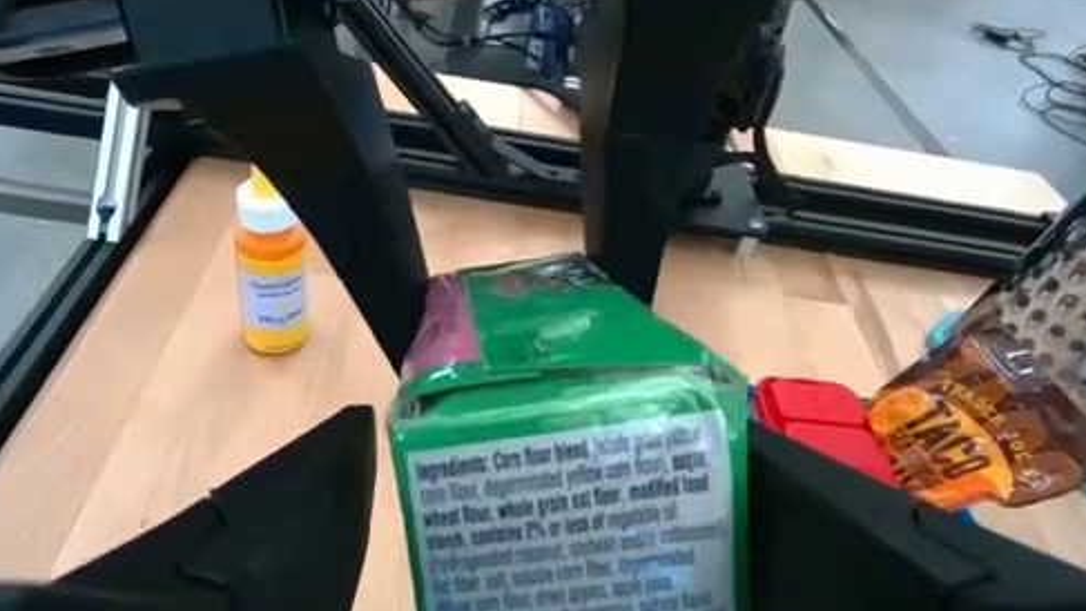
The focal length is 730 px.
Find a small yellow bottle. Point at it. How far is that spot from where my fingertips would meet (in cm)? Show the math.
Where the fingertips would meet: at (546, 442), depth ≈ 10.9 cm
Small yellow bottle: at (273, 266), depth ≈ 35.3 cm
Ahead = object depth - fingertip depth = 35.3 - 10.9 = 24.4 cm
Right of the fingertips ≈ -10.9 cm
Down from the fingertips ≈ -4.4 cm
Straight-line distance = √(ahead² + right² + down²) = √(24.4² + (-10.9)² + (-4.4)²) = 27.1 cm
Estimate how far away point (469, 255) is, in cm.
48.3
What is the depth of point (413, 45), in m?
0.47
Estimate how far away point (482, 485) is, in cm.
8.2
